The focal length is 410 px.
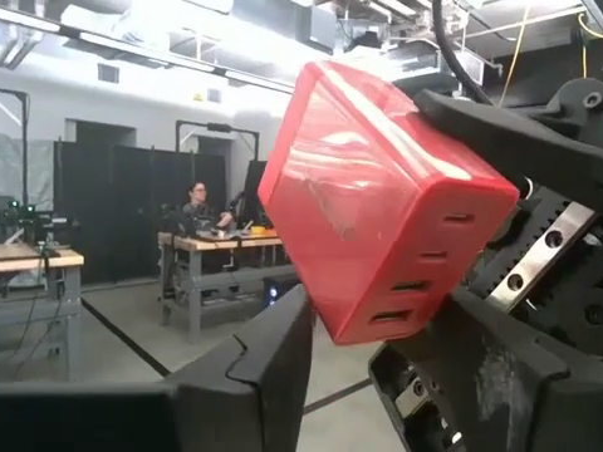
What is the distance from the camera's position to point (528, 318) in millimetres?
141

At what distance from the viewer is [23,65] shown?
433.4cm

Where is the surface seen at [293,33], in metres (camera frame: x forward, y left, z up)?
(3.870, 0.070, 1.824)

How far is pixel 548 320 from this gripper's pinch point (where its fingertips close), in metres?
0.074

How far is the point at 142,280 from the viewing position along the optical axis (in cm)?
473.9

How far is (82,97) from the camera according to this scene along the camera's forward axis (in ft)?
14.896

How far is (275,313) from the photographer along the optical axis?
0.085 metres

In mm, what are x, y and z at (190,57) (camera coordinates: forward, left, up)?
(4593, 1210, 1858)

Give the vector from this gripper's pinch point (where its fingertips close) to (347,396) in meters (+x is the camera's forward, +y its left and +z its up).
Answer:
(2.554, -0.287, -1.109)

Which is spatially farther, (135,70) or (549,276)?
(135,70)

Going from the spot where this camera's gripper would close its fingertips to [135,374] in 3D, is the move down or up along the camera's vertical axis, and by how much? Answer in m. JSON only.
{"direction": "down", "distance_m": 0.988}

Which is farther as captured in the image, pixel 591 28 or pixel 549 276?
pixel 591 28

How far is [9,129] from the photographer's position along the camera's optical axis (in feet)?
12.367

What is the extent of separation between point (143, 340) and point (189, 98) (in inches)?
111.61

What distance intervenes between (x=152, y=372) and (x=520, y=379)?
3167 millimetres

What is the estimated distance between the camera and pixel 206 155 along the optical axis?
15.925 ft

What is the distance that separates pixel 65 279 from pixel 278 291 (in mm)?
1698

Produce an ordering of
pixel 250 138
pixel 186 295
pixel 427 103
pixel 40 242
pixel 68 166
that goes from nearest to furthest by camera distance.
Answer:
pixel 427 103 → pixel 40 242 → pixel 186 295 → pixel 68 166 → pixel 250 138

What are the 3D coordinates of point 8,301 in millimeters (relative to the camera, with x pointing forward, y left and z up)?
(2837, 1927, -503)

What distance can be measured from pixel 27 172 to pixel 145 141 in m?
1.302

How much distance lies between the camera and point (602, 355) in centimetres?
12.4

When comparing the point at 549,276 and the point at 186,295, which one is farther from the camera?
the point at 186,295

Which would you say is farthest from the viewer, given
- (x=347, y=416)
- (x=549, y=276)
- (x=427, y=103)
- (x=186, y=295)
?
(x=186, y=295)

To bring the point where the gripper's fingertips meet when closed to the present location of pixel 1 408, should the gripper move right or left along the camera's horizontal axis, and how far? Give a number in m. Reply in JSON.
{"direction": "left", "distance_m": 0.046}

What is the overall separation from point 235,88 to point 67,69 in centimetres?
175.5

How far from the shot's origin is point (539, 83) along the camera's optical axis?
426.6cm

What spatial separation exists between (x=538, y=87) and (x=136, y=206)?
15.196 ft
